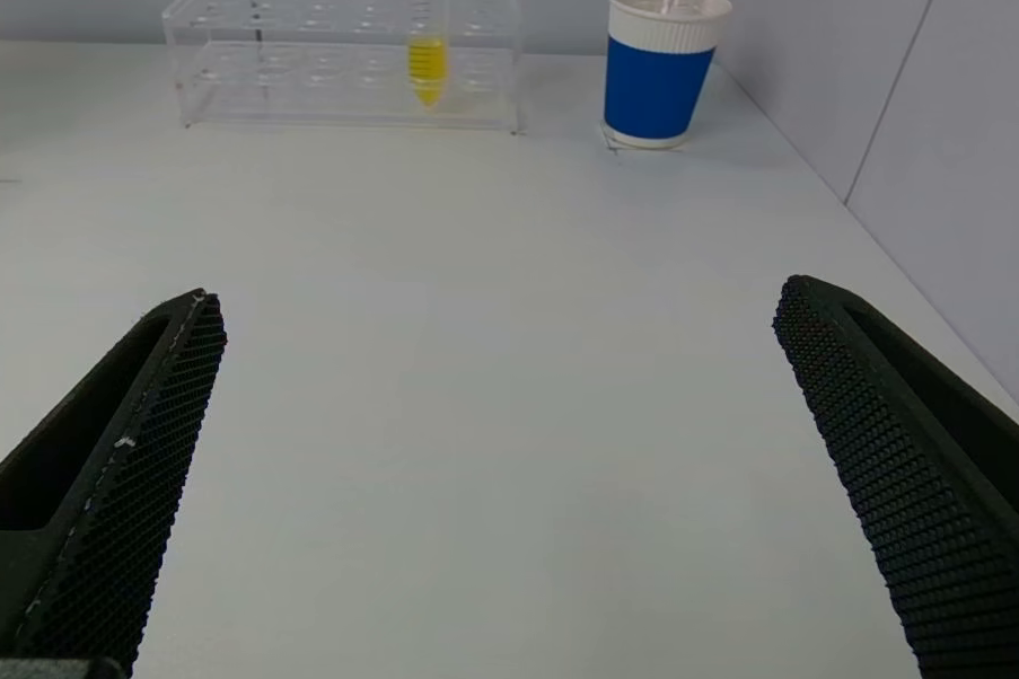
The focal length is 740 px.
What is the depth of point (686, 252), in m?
0.401
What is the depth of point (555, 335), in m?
0.340
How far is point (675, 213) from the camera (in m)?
0.435
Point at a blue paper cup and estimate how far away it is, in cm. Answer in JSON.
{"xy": [660, 43], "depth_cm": 45.2}
